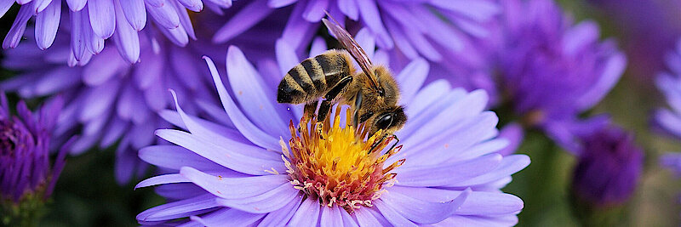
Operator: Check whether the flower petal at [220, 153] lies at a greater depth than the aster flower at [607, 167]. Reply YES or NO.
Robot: NO
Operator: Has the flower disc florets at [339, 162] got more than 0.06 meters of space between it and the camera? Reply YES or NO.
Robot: YES
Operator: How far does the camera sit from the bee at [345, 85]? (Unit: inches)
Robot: approximately 4.4 inches
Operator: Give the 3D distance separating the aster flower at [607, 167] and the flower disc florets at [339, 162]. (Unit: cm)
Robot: approximately 4.4 centimeters
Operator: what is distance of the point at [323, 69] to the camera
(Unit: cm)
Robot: approximately 11.1 centimeters
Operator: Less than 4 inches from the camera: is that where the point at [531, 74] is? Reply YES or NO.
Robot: NO
